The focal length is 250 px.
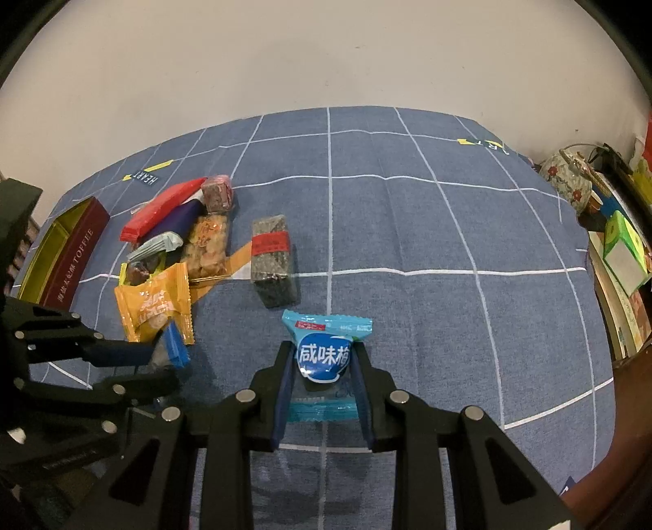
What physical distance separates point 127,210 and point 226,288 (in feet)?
0.880

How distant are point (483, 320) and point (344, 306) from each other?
0.109 meters

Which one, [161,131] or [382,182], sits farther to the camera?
[161,131]

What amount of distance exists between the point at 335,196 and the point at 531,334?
0.736 ft

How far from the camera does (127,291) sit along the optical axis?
6.61 inches

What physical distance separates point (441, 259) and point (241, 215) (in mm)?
197

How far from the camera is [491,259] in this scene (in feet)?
0.618

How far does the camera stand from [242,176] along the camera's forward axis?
0.932 feet

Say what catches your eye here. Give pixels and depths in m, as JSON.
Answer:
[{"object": "light blue packet", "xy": [326, 347], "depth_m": 0.106}, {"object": "blue grid cloth", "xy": [408, 228], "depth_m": 0.213}]

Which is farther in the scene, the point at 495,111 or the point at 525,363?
the point at 495,111

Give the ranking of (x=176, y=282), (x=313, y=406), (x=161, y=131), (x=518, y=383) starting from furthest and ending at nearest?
(x=161, y=131)
(x=176, y=282)
(x=518, y=383)
(x=313, y=406)

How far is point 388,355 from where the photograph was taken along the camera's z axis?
15.6cm

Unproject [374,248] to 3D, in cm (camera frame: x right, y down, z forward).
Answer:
(4.4, -2.8, 20.4)

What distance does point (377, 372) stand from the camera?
0.305ft

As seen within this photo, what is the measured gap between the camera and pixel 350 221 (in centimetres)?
22.3

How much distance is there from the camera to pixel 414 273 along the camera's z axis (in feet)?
0.616

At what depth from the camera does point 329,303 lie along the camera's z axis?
18.1 centimetres

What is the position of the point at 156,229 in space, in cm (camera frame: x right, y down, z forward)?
(-15.7, -5.0, 19.8)
